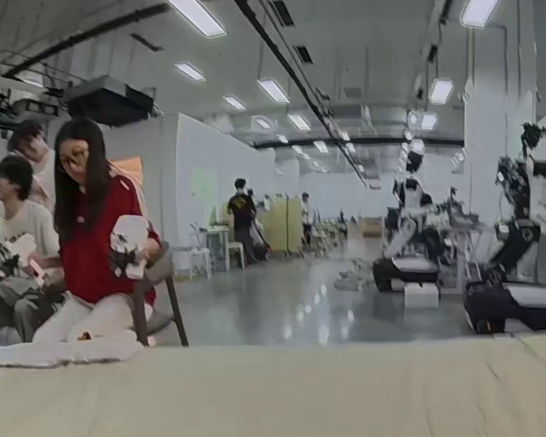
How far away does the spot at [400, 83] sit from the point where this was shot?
About 7594 millimeters.
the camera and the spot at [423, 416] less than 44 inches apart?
Yep.
